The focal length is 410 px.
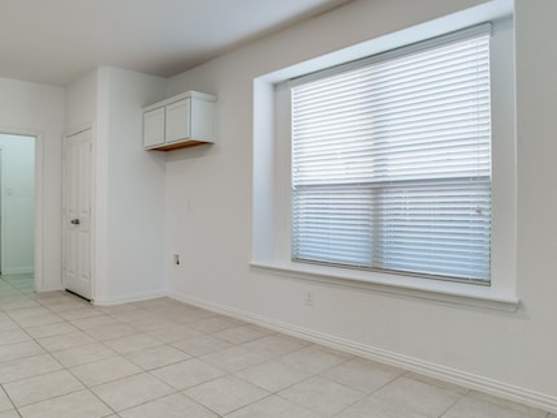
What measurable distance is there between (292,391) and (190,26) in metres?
3.01

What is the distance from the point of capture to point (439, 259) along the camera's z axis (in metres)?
3.00

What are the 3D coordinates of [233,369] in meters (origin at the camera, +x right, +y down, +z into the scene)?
(-0.31, 1.10, 2.80)

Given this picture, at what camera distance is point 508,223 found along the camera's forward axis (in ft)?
8.75

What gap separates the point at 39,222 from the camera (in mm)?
5096

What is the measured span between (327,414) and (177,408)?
82 centimetres

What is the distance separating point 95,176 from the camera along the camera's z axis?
4.52 meters

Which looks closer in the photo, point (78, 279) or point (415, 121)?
point (415, 121)

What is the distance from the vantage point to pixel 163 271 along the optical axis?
4.95 metres

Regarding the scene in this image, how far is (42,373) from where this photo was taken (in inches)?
104

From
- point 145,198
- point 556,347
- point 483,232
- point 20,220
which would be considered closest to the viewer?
point 556,347

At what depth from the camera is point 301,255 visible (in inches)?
154

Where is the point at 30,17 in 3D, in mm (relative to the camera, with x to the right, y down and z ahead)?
(-2042, -1572, 3282)

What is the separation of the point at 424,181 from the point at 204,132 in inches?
89.0

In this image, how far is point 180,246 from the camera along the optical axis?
4765mm

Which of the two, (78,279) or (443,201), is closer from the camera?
(443,201)

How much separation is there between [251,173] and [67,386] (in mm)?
2331

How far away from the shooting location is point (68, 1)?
3.06m

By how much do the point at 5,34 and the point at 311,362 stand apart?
3.83 metres

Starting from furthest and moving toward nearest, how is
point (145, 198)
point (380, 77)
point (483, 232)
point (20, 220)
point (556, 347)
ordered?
point (20, 220) > point (145, 198) > point (380, 77) > point (483, 232) > point (556, 347)

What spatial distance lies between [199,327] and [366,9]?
2.95 metres

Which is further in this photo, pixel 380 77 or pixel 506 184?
pixel 380 77

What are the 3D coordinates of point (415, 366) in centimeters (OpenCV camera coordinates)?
(91, 106, 283)
